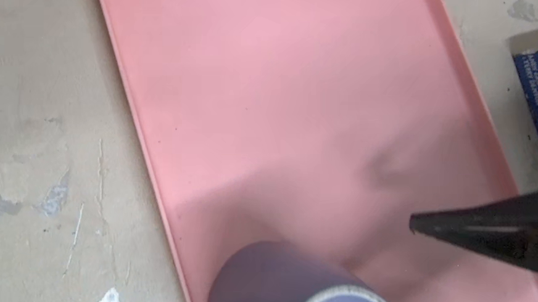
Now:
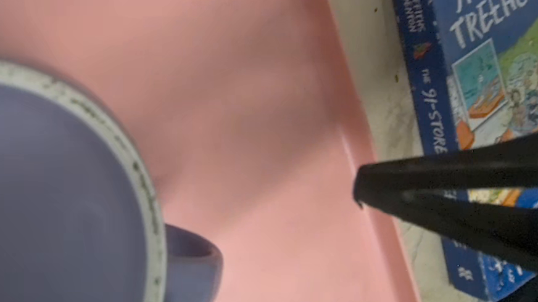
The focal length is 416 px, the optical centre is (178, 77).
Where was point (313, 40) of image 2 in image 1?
[463, 105]
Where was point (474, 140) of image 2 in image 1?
out of view
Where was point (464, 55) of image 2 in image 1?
out of view
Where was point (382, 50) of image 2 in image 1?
[515, 117]
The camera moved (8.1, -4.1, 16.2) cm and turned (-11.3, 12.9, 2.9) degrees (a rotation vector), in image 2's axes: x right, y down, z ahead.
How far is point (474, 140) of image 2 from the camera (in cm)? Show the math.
In image 1: out of view, so can't triangulate
Depth by eye ≈ 23.3 cm
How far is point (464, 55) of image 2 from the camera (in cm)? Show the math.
In image 1: out of view, so can't triangulate
Depth by eye ≈ 23.1 cm
